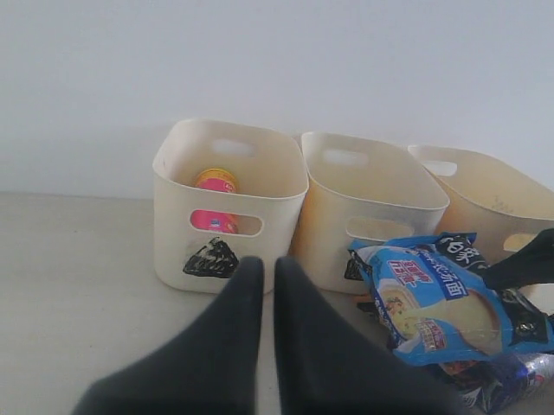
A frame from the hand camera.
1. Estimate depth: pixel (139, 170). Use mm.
About 654 mm
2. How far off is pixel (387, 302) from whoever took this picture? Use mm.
About 419 mm
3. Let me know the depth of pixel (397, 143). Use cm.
About 71.1 cm
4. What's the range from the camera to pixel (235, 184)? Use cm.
About 66.1 cm
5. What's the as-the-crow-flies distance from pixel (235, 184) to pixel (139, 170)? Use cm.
About 14.7 cm
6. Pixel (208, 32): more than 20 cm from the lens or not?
Yes
